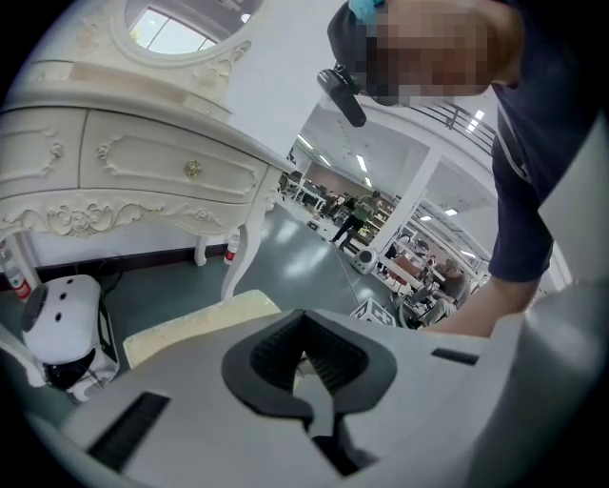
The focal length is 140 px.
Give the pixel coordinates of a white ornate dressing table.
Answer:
(144, 172)

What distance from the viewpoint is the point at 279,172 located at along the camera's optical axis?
0.401 m

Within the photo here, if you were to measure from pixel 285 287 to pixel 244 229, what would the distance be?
0.772 m

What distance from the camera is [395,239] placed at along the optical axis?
85.62 inches

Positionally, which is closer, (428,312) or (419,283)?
(428,312)

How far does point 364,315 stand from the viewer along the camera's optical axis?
0.186 m

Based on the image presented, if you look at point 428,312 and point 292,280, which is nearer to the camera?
point 292,280

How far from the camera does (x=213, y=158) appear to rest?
21.9 centimetres

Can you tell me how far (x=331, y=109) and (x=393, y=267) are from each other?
3496 millimetres

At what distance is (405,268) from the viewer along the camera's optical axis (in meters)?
2.650

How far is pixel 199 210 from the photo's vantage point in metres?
0.258

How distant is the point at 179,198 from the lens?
0.711 ft

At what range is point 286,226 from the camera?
7.510 feet

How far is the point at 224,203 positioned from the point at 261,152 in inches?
5.54

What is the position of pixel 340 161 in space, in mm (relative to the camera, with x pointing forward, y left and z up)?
(5080, -1352, 3084)

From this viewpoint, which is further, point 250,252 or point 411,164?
point 411,164

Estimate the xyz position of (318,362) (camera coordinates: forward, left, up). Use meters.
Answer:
(0.086, -0.009, -0.089)

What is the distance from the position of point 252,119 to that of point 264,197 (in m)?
0.514
